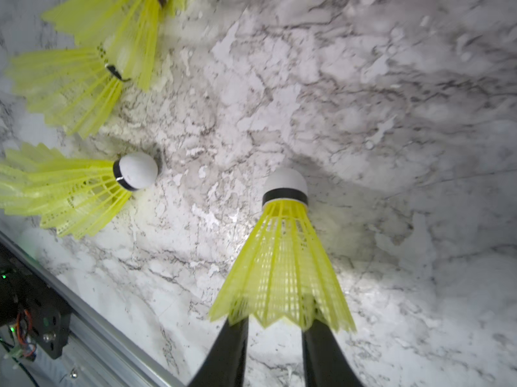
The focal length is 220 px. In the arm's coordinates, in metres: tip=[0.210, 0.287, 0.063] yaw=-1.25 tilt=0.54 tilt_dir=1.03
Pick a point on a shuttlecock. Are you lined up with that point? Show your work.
Shuttlecock: pixel (77, 192)
Spot straight below the gripper: (302, 265)
Gap right in the image: about -0.167 m
Gap up in the image: about 0.042 m
Image right, in the arm's axes = (cos(yaw), sin(yaw)) = (cos(-1.25), sin(-1.25)) = (0.315, -0.949)
Image up, in the arm's axes = (-sin(yaw), cos(yaw)) = (0.949, 0.315)
Move = gap right * image right + gap up * image up = -0.167 * (0.315, -0.949) + 0.042 * (0.949, 0.315) = (-0.013, 0.172) m
New position = tip + move = (0.210, 0.287) + (-0.013, 0.172) = (0.197, 0.459) m
Distance to move = sqrt((-0.013)^2 + 0.172^2) = 0.172 m
Lined up (within 0.02 m)? 0.172 >= 0.02, so no
